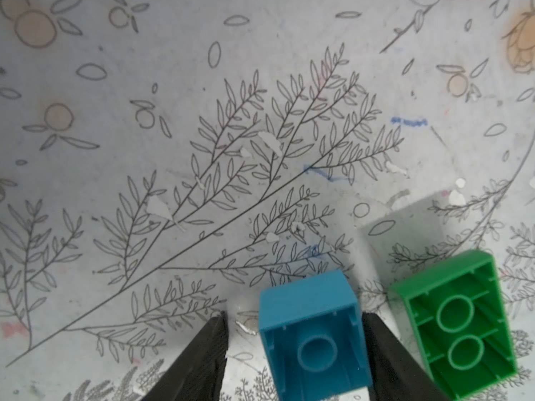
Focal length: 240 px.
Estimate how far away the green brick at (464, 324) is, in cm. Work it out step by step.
True size ≈ 3.2 cm
Edge pixels: (418, 346), (503, 306)
Size in the image = √((503 - 418)² + (346 - 306)²) = 94 px
Depth = focal length × true size / size in the image = 240 × 3.2 / 94 = 8.2 cm
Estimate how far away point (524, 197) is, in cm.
9.7
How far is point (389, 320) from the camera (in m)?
0.10
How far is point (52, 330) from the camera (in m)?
0.09
